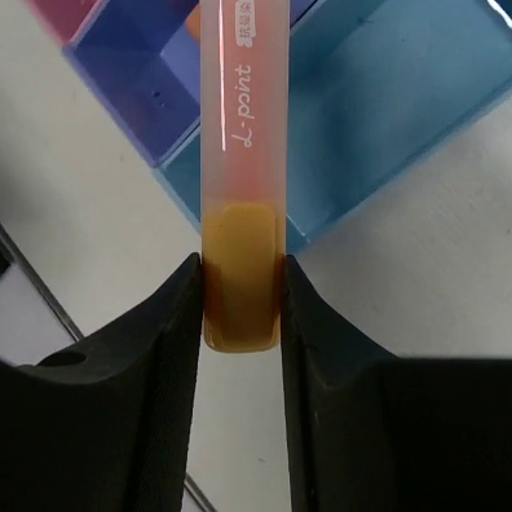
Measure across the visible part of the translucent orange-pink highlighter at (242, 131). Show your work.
Real span ≈ 2.2 cm
Opposite edges: (202, 131), (286, 132)
Apparent span = √((286 − 202)² + (132 − 131)²) = 84 px
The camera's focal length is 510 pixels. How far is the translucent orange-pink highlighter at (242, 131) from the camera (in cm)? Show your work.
Depth = focal length × real span ÷ apparent span = 510 × 2.2 ÷ 84 = 13.4 cm
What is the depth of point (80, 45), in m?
0.246
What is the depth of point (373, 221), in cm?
28.0
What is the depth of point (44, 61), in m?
0.345
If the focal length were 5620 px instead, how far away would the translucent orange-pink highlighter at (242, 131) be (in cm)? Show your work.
Depth = focal length × real span ÷ apparent span = 5620 × 2.2 ÷ 84 = 147.2 cm
